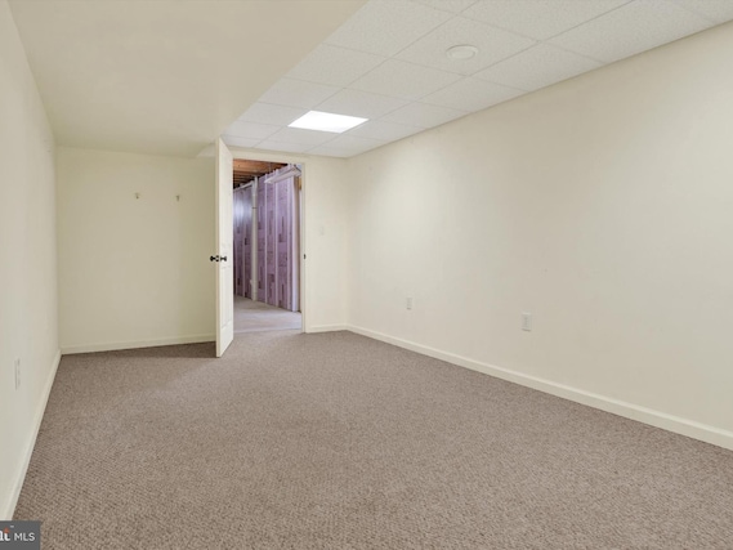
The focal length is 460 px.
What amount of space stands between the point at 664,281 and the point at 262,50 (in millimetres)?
2536

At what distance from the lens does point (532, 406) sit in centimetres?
295

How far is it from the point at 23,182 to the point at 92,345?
2.80 meters

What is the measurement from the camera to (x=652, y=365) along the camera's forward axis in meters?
2.64

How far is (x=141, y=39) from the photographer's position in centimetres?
227

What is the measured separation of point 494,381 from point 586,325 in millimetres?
840

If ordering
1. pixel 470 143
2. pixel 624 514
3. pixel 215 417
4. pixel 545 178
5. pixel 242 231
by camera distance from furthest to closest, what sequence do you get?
1. pixel 242 231
2. pixel 470 143
3. pixel 545 178
4. pixel 215 417
5. pixel 624 514

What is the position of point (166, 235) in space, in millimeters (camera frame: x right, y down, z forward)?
(-2153, -431, 4981)

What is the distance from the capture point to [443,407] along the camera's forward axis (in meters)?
2.92

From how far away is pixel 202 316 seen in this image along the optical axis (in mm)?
5218

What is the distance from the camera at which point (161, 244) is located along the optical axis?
496 cm

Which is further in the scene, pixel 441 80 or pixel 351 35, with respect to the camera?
pixel 441 80

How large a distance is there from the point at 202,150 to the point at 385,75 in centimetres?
259

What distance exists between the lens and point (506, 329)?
356 centimetres

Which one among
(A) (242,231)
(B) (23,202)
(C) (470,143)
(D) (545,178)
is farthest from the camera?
(A) (242,231)

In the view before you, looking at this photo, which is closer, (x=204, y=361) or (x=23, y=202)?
(x=23, y=202)

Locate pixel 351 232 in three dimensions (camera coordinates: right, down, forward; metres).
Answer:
(-0.19, -0.52, 5.68)

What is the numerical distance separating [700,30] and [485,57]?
3.46 ft

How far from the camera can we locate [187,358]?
4.30 m

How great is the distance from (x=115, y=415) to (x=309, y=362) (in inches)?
65.3

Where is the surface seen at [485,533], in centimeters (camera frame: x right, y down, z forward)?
(41, 89, 160)

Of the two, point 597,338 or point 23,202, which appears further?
point 597,338

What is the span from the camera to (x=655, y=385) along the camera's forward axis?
2.63 meters
